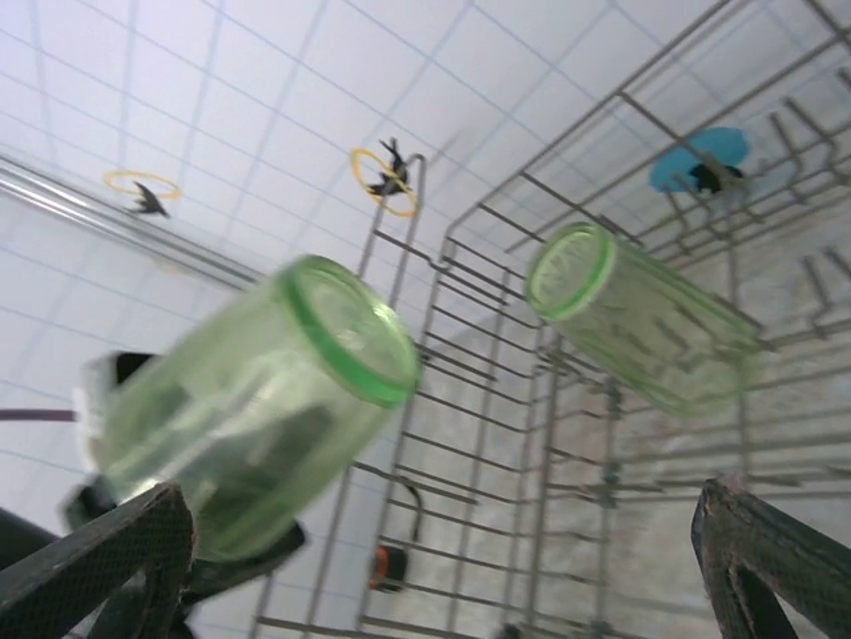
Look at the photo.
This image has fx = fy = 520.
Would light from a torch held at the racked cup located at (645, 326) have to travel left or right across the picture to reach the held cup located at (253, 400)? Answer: left
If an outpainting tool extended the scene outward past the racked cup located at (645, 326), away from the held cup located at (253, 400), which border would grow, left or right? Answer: right
